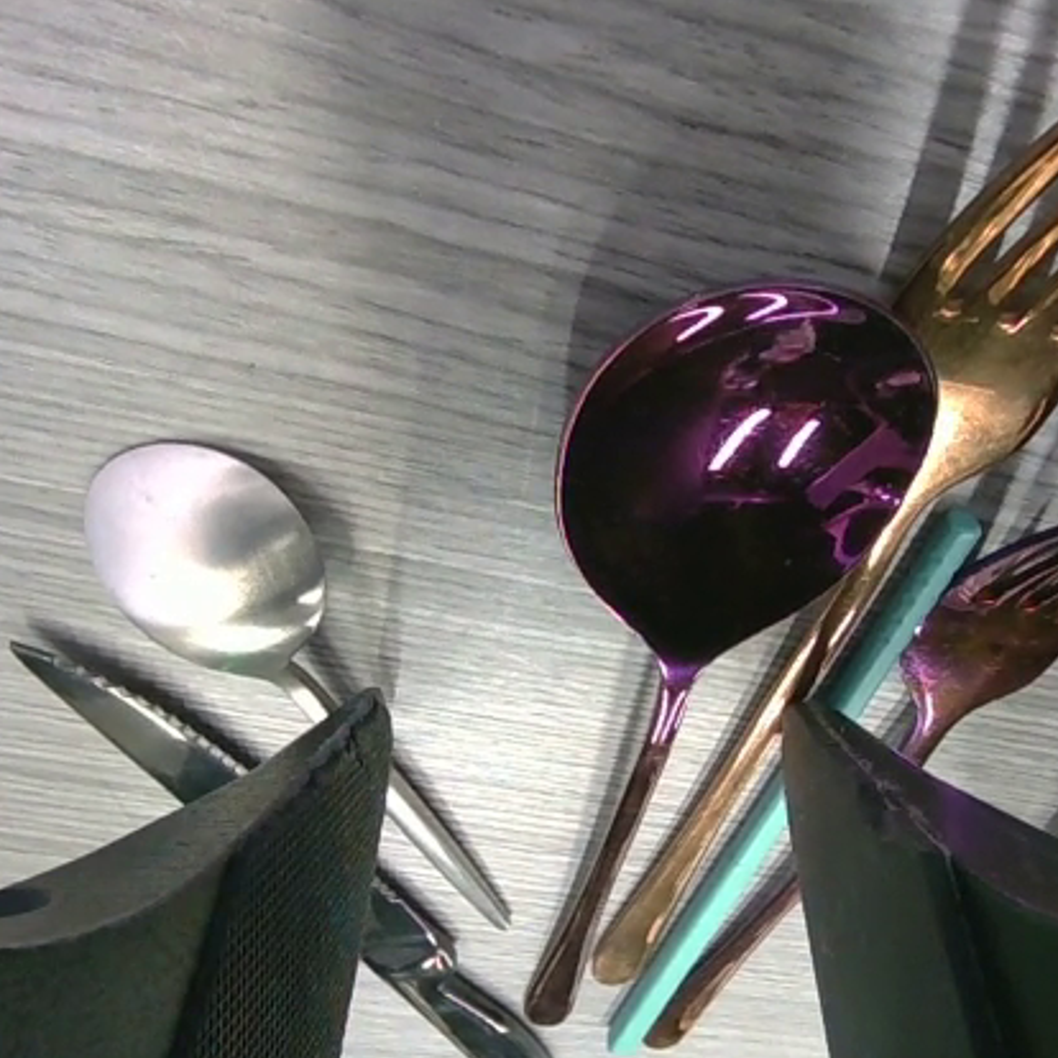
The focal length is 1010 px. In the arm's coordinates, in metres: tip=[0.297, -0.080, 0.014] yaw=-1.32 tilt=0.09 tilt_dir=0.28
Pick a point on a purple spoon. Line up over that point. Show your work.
Purple spoon: pixel (744, 451)
Spot straight below the gripper: (595, 694)
Error right in the image: about 0.016 m
Error up in the image: about 0.054 m
Image right, in the arm's axes = (cos(yaw), sin(yaw)) = (cos(-1.32), sin(-1.32)) = (0.248, -0.969)
Image up, in the arm's axes = (-sin(yaw), cos(yaw)) = (0.969, 0.248)
Move = error right * image right + error up * image up = 0.016 * (0.248, -0.969) + 0.054 * (0.969, 0.248) = (0.056, -0.002) m
Target = tip + move = (0.297, -0.080) + (0.056, -0.002) = (0.353, -0.082) m
Distance to move = sqrt(0.056^2 + (-0.002)^2) = 0.056 m
Lined up before the move (within 0.02 m)? 0.056 >= 0.02, so no
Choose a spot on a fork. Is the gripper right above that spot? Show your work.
Fork: pixel (1010, 328)
Spot straight below the gripper: (595, 694)
Error right in the image: about 0.043 m
Error up in the image: about 0.065 m
Image right, in the arm's axes = (cos(yaw), sin(yaw)) = (cos(-1.32), sin(-1.32)) = (0.248, -0.969)
Image up, in the arm's axes = (-sin(yaw), cos(yaw)) = (0.969, 0.248)
Move = error right * image right + error up * image up = 0.043 * (0.248, -0.969) + 0.065 * (0.969, 0.248) = (0.074, -0.026) m
Target = tip + move = (0.297, -0.080) + (0.074, -0.026) = (0.371, -0.106) m
Distance to move = sqrt(0.074^2 + (-0.026)^2) = 0.078 m
Lined up (within 0.02 m)? 0.078 >= 0.02, so no
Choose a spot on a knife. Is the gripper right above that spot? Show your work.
Knife: pixel (407, 949)
Spot straight below the gripper: (595, 694)
Error right in the image: about -0.040 m
Error up in the image: about -0.084 m
Image right, in the arm's axes = (cos(yaw), sin(yaw)) = (cos(-1.32), sin(-1.32)) = (0.248, -0.969)
Image up, in the arm's axes = (-sin(yaw), cos(yaw)) = (0.969, 0.248)
Move = error right * image right + error up * image up = -0.040 * (0.248, -0.969) + (-0.084) * (0.969, 0.248) = (-0.091, 0.018) m
Target = tip + move = (0.297, -0.080) + (-0.091, 0.018) = (0.206, -0.062) m
Distance to move = sqrt((-0.091)^2 + 0.018^2) = 0.093 m
Lined up (within 0.02 m)? 0.093 >= 0.02, so no
